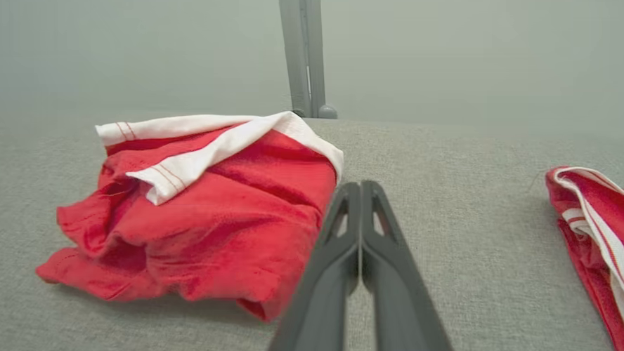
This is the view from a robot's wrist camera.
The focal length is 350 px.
estimated 3D distance, pixel <133, 199> to pixel <472, 305> (centimetres) ... 19.5
depth reading for pixel <208, 310> (centimetres) ... 20.3
pixel <22, 285> distance to camera (centimetres) ... 23.3
relative depth pixel <406, 79> wrt pixel <36, 123> (centimetres) ... 16.7
